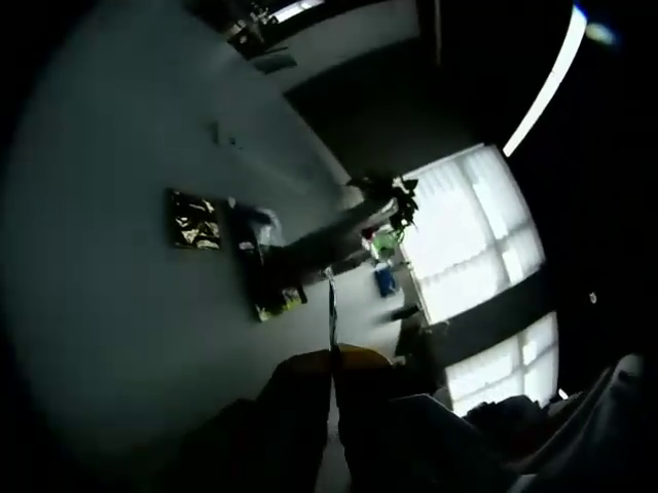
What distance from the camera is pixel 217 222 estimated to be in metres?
0.220

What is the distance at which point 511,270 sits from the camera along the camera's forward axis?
79.00 inches

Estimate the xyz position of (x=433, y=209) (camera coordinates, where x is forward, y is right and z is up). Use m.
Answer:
(2.381, 1.198, 0.439)

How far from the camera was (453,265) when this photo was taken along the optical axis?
226.8 cm

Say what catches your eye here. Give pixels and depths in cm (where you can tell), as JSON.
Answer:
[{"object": "sachet", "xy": [193, 218], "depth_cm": 18.8}, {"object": "potted plant", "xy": [399, 199]}, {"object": "packet", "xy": [281, 299], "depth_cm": 27.2}]

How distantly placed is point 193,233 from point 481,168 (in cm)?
301.6

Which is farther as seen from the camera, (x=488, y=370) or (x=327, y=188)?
(x=488, y=370)

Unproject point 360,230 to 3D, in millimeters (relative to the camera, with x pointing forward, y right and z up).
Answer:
(303, 38, 21)

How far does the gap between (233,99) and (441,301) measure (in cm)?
262.3

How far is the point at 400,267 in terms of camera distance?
1.659m

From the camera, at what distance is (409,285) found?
2373 mm

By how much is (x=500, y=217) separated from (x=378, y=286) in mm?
2256

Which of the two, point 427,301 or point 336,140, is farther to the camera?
point 336,140

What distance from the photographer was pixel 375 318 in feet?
2.201

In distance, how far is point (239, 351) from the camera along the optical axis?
175 mm

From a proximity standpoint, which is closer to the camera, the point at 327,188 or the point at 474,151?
the point at 327,188

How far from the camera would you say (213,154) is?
0.248 m

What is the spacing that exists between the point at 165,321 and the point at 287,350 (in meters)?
0.154
